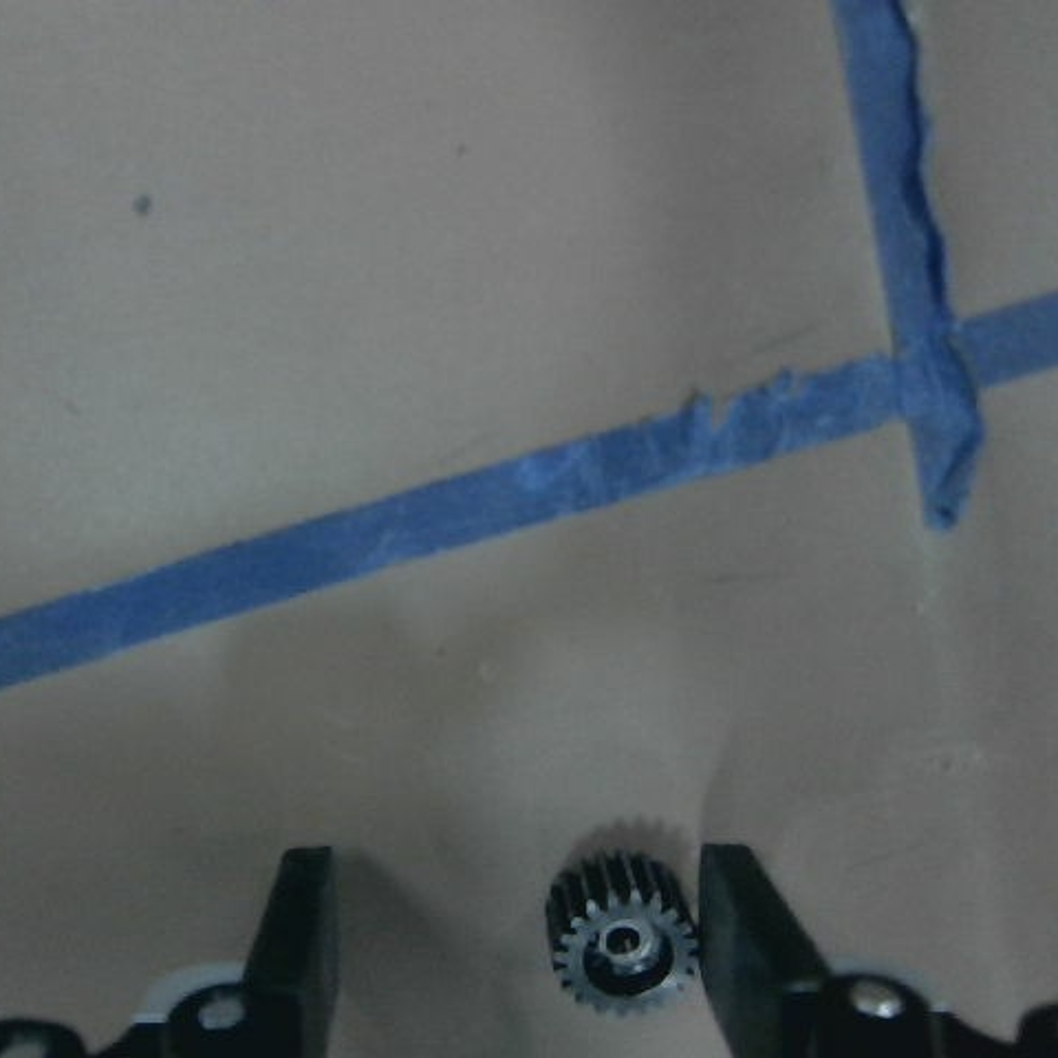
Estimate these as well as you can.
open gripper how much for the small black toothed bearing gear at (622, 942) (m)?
roughly 0.021m
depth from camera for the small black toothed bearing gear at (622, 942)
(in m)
roughly 0.155m
